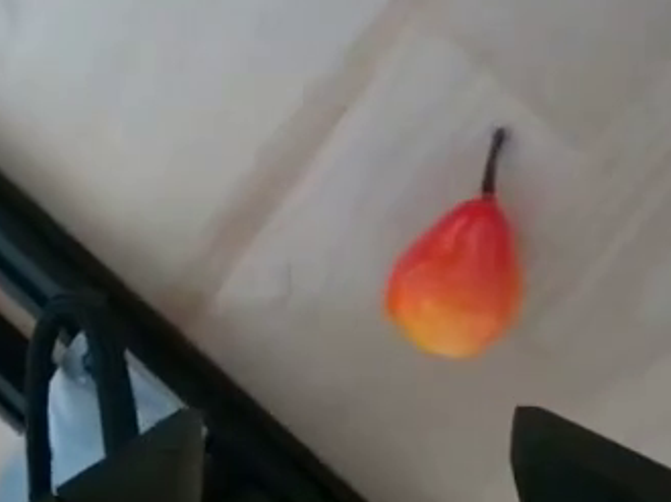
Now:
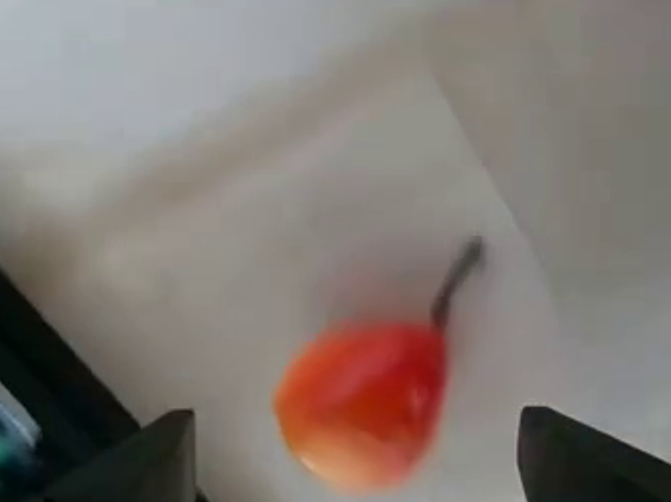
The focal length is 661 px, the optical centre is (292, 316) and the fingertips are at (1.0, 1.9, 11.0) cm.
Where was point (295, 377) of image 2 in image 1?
[392, 277]
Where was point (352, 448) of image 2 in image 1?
[454, 309]
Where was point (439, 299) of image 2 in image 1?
[486, 175]
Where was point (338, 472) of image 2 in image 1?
[447, 331]
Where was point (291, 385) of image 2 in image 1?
[393, 280]
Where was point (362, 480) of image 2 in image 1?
[470, 333]
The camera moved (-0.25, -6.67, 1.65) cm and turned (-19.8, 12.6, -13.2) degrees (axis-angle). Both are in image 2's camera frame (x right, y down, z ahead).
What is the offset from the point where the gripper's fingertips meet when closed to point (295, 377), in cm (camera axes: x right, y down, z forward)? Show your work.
Match in image 1: (392, 277)
Lens distortion: small
With the camera's turn undone = (392, 277) rotated by (19.8, -12.6, 13.2) degrees = (282, 45)
Disparity in y = 45 − 377 = -332 px
Pixels from centre = 45 − 316 = -271 px
Depth = (focal length × move down − pixels from centre × move ahead) ÷ disparity = (661 × (-6.67) − (-271) × 1.65) ÷ (-332) = (-4408.87 − (-447.15)) ÷ (-332) = -3961.72 ÷ (-332) = 11.9 cm
Right of the camera = (x − centre x) × depth ÷ focal length = (295 − 292) × 11.9 ÷ 661 = 0.1 cm
Down from the camera = (y − centre y) × depth ÷ focal length = (377 − 316) × 11.9 ÷ 661 = 1.1 cm
From the fingertips = (right, down, depth) − fingertips = (0.1, 1.1, 11.9) − (1.0, 1.9, 11.0) = (-0.9, -0.8, 0.9) cm
Between the fingers? maybe
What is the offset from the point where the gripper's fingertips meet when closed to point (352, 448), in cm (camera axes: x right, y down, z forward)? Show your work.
Match in image 1: (454, 309)
Lens distortion: small
With the camera's turn undone = (454, 309) rotated by (19.8, -12.6, 13.2) degrees = (335, 98)
Disparity in y = 98 − 448 = -350 px
Pixels from centre = 98 − 316 = -218 px
Depth = (focal length × move down − pixels from centre × move ahead) ÷ disparity = (661 × (-6.67) − (-218) × 1.65) ÷ (-350) = (-4408.87 − (-359.7)) ÷ (-350) = -4049.17 ÷ (-350) = 11.6 cm
Right of the camera = (x − centre x) × depth ÷ focal length = (352 − 292) × 11.6 ÷ 661 = 1.1 cm
Down from the camera = (y − centre y) × depth ÷ focal length = (448 − 316) × 11.6 ÷ 661 = 2.3 cm
From the fingertips = (right, down, depth) − fingertips = (1.1, 2.3, 11.6) − (1.0, 1.9, 11.0) = (0.1, 0.4, 0.6) cm
Between the fingers? yes
